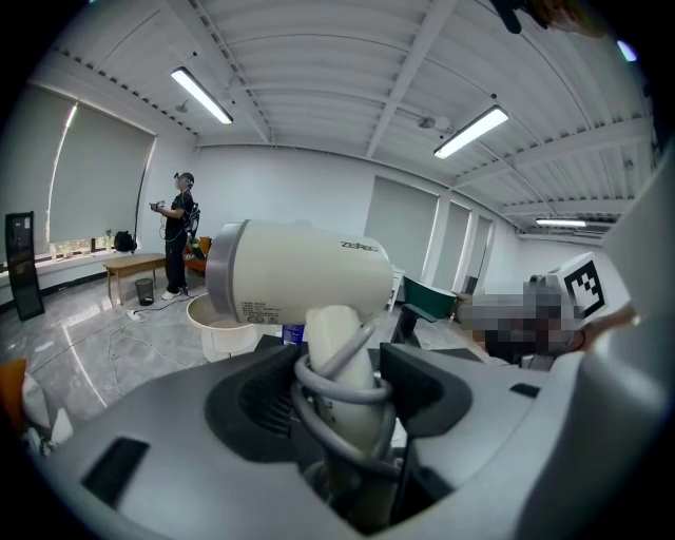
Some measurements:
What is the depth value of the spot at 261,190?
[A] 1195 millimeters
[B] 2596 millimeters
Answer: [B] 2596 millimeters
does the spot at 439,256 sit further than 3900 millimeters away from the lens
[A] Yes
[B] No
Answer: [B] No
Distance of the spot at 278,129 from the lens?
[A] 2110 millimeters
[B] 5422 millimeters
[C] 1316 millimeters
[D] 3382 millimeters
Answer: [A] 2110 millimeters
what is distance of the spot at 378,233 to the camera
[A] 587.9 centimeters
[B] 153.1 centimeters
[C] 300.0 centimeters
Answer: [C] 300.0 centimeters
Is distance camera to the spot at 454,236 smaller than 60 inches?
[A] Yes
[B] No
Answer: [B] No
